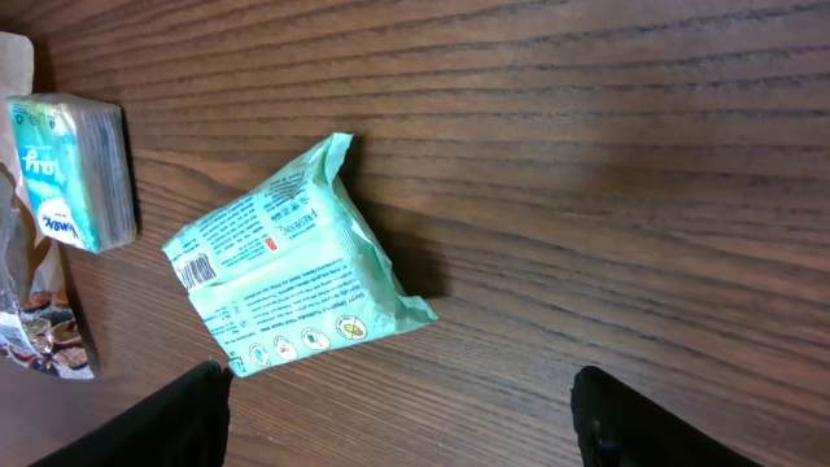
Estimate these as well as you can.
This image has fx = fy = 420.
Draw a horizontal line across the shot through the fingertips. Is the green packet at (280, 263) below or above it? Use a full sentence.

In the shot, the green packet at (280, 263) is above the fingertips.

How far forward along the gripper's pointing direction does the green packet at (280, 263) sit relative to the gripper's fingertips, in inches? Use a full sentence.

The green packet at (280, 263) lies ahead of the gripper tips, along the gripper axis, by 2.8 in.

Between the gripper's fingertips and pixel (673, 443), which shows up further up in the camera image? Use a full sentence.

In the camera image, the gripper's fingertips appear further up.

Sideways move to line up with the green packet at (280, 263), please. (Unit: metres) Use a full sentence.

The lateral shift required before the jaws line up with the green packet at (280, 263) is 0.052 m to the left.

